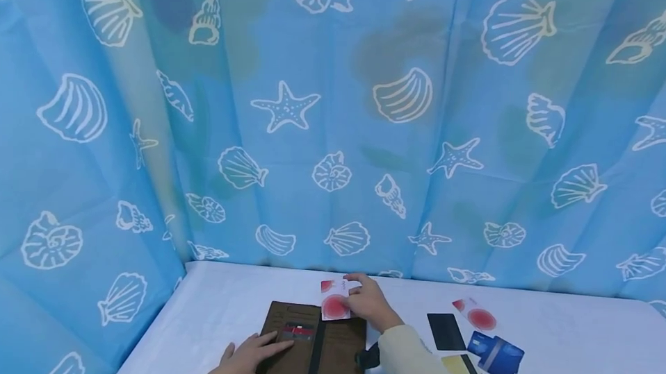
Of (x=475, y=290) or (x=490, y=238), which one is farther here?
(x=475, y=290)

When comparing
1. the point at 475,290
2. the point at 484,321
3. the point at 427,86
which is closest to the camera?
the point at 427,86

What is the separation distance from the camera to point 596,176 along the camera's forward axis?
0.598 metres

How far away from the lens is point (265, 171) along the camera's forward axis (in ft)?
2.044

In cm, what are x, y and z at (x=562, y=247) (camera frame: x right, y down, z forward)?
(46.0, 13.5, 67.9)

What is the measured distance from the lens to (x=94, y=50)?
0.504 m

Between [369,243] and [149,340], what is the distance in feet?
1.488

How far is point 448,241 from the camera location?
2.288 feet

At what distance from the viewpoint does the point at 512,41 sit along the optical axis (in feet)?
1.578

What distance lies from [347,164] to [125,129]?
0.367m

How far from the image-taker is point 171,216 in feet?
2.430

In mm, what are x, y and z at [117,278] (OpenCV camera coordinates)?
(-352, 165, 563)

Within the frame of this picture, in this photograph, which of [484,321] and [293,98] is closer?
[293,98]

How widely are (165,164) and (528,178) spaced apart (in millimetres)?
671

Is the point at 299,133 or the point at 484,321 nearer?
the point at 299,133

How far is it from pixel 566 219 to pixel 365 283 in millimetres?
404

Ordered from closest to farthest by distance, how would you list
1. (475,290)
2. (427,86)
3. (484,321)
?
(427,86) → (484,321) → (475,290)

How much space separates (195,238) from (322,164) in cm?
36.0

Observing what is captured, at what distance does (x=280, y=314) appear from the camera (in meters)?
0.655

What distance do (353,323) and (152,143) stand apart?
0.528 m

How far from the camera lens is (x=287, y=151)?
1.999 ft

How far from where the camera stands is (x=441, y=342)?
0.613m

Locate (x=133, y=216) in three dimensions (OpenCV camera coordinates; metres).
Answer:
(-0.325, 0.054, 0.566)
